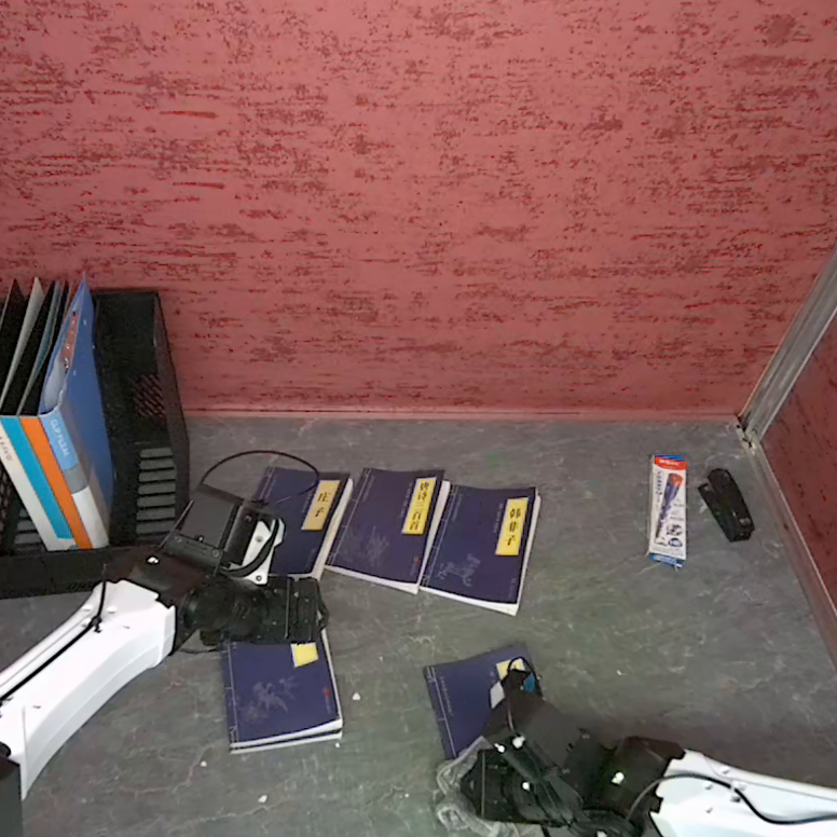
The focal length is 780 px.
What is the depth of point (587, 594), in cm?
104.1
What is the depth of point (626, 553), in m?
1.08
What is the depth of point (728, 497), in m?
1.09
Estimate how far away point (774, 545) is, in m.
1.09
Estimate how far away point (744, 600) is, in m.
1.03
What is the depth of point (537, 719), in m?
0.66
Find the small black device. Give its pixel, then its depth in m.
(721, 493), 1.095 m
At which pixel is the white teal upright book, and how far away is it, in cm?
(7, 431), 81.6 cm
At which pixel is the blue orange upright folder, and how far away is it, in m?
(70, 433), 0.836 m
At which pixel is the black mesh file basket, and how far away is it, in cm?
(65, 399), 80.7 cm
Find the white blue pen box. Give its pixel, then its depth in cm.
(667, 534), 108.0 cm
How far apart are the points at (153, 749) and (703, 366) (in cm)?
95.5
